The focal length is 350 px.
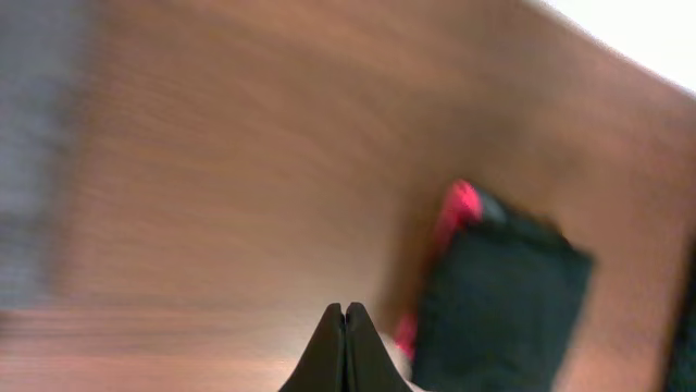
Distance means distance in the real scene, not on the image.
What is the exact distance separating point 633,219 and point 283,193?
531 millimetres

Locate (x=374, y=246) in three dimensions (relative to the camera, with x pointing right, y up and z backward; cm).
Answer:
(2.5, -4.9, -34.7)

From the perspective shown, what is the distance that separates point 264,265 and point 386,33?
246 mm

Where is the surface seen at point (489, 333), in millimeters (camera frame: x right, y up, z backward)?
(147, -143, -367)

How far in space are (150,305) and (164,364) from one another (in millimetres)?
49

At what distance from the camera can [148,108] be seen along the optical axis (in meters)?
0.263

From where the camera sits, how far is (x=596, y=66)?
471 millimetres

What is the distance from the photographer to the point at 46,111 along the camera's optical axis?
9.37 inches

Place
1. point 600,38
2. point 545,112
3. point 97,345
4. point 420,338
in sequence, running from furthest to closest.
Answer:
1. point 600,38
2. point 545,112
3. point 420,338
4. point 97,345

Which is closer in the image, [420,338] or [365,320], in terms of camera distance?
[365,320]

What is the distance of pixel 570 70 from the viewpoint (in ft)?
1.479

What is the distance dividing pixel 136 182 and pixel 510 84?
1.299 feet

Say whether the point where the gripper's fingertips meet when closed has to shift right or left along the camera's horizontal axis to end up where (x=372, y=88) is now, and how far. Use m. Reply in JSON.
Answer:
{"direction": "right", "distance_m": 0.023}

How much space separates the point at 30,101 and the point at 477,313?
40.6 cm

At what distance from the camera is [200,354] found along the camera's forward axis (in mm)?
287

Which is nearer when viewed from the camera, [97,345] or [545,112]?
[97,345]

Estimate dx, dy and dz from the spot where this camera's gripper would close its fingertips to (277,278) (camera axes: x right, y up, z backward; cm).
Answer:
(-6.2, -3.8, -21.4)

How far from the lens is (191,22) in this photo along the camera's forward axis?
0.895ft

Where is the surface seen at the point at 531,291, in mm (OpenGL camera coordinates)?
(202, -105, -389)

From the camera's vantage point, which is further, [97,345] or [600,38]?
[600,38]

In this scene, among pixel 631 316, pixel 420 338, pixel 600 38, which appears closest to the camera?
pixel 420 338

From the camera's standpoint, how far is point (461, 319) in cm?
35.4

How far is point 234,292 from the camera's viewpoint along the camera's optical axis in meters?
0.295

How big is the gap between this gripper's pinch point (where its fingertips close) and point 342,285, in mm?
245

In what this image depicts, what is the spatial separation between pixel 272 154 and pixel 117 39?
0.137 m

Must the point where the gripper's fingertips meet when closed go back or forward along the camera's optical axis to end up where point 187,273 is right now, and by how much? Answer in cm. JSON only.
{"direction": "forward", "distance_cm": 18.4}

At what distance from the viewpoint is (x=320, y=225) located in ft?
1.061
